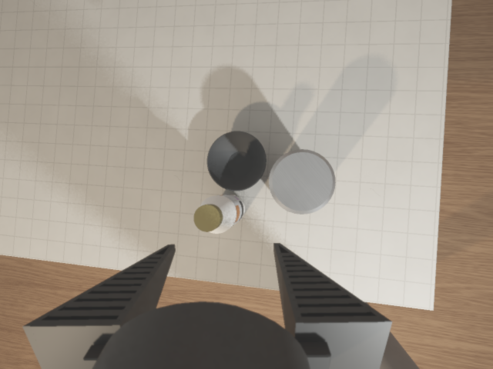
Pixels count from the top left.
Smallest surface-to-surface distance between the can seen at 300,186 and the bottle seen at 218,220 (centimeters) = 5
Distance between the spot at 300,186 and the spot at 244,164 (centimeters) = 14
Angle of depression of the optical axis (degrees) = 82
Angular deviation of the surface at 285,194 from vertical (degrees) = 90
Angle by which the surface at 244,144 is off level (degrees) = 55
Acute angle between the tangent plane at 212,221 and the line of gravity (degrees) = 90
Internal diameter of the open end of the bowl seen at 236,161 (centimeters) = 9
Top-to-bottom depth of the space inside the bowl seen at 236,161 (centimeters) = 4
